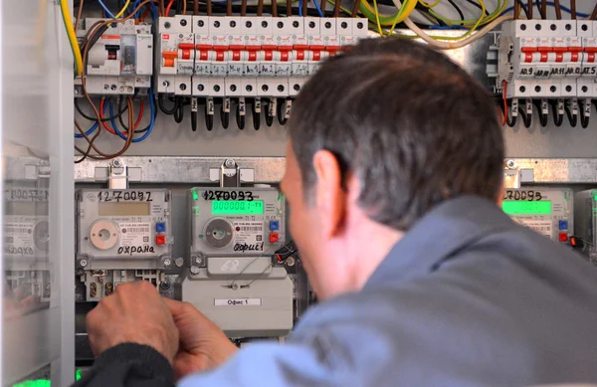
<question>How far away does the row of circuit breakers at column 215, row 55 sit from the point where this was shot? Measure in feet. A rough figure will do.</question>
<answer>The depth is 4 ft.</answer>
<question>What's the end-to-end length of the row of circuit breakers at column 215, row 55? Measure in feet. A rough figure will do.</question>
<answer>1 ft end to end.</answer>
